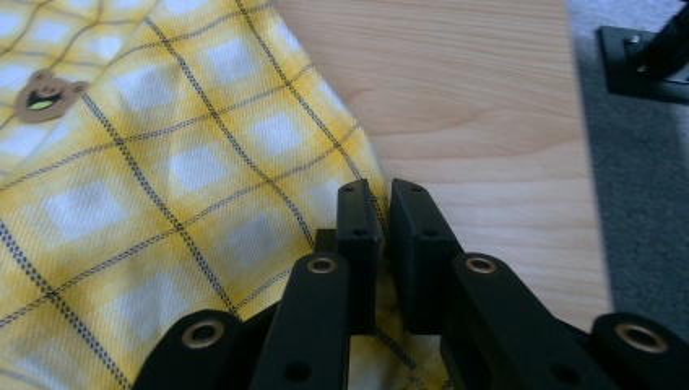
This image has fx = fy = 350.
distance the spot at pixel 117,286 and the spot at pixel 673,265
Measure in mm.
=> ~1057 millimeters.
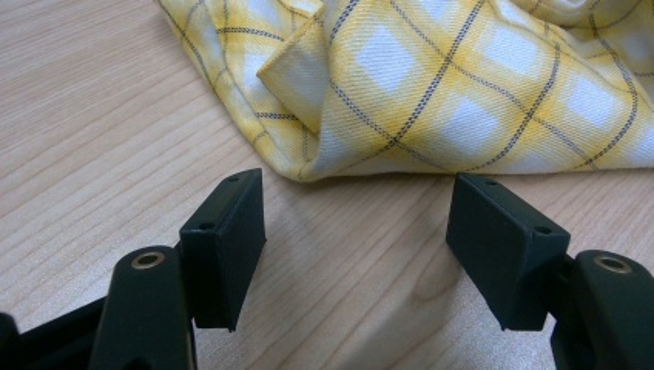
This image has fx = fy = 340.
distance the spot at pixel 594,137 and the spot at pixel 168,125
Measure in mm.
=> ~146 millimeters.
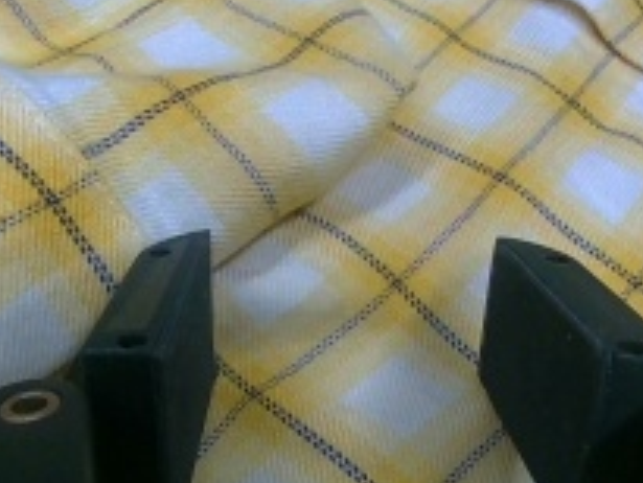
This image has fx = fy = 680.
distance the spot at pixel 547,183 and the spot at pixel 393,334
Measure in mm.
=> ~43 millimeters.
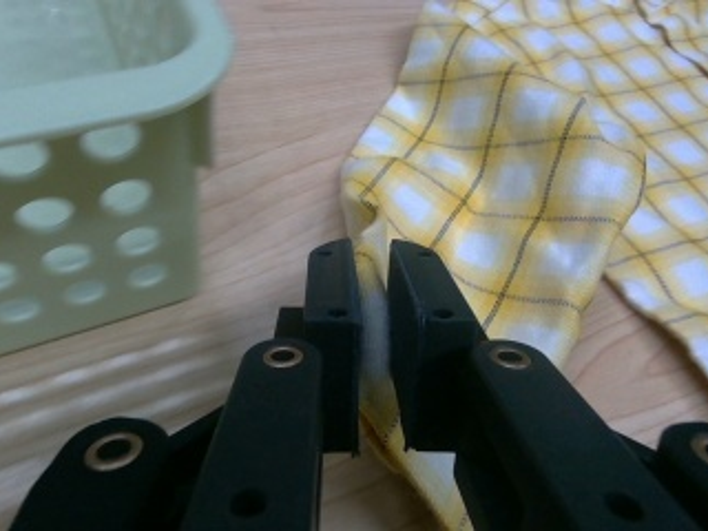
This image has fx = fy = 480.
distance the spot at pixel 622,279 and the spot at pixel 695,242
Measure in mm.
=> ~47 millimeters.
